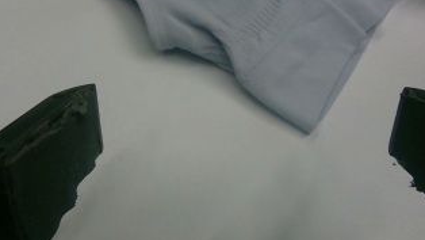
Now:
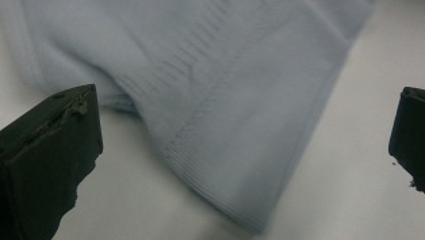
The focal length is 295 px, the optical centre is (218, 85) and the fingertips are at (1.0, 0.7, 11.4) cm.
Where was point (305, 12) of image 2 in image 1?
[333, 11]
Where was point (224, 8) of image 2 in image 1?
[277, 4]
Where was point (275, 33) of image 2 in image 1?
[312, 21]
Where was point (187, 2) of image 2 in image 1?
out of view
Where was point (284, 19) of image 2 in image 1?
[319, 14]
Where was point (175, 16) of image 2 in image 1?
[245, 7]
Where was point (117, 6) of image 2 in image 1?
[207, 0]
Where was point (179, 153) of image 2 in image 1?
[254, 79]
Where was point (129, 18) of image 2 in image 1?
[215, 7]
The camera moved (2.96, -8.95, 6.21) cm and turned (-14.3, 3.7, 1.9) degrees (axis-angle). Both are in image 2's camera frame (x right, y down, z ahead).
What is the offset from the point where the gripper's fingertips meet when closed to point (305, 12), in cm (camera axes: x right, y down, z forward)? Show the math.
In image 1: (333, 11)
Lens distortion: small
Without the rotation = (333, 11) rotated by (14.3, -3.7, -1.9) degrees = (318, -75)
Disparity in y = -75 − 12 = -87 px
Pixels from centre = -75 − 85 = -160 px
Depth = (focal length × move down − pixels from centre × move ahead) / disparity = (295 × (-8.95) − (-160) × 6.21) / (-87) = (-2640.25 − (-993.6)) / (-87) = -1646.65 / (-87) = 18.9 cm
Right of the camera = (x − centre x) × depth / focal length = (305 − 218) × 18.9 / 295 = 5.6 cm
Down from the camera = (y − centre y) × depth / focal length = (12 − 85) × 18.9 / 295 = -4.7 cm
Offset = (right, down, depth) − fingertips = (5.6, -4.7, 18.9) − (1.0, 0.7, 11.4) = (4.6, -5.4, 7.5) cm
Would the fingertips close on that exact spot? no
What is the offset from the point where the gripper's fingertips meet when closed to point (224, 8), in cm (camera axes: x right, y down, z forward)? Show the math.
In image 1: (277, 4)
Lens distortion: small
Without the rotation = (277, 4) rotated by (14.3, -3.7, -1.9) degrees = (258, -83)
Disparity in y = -83 − 8 = -91 px
Pixels from centre = -83 − 85 = -168 px
Depth = (focal length × move down − pixels from centre × move ahead) / disparity = (295 × (-8.95) − (-168) × 6.21) / (-91) = (-2640.25 − (-1043.28)) / (-91) = -1596.97 / (-91) = 17.5 cm
Right of the camera = (x − centre x) × depth / focal length = (224 − 218) × 17.5 / 295 = 0.4 cm
Down from the camera = (y − centre y) × depth / focal length = (8 − 85) × 17.5 / 295 = -4.6 cm
Offset = (right, down, depth) − fingertips = (0.4, -4.6, 17.5) − (1.0, 0.7, 11.4) = (-0.6, -5.3, 6.1) cm
Would the fingertips close on that exact spot? no
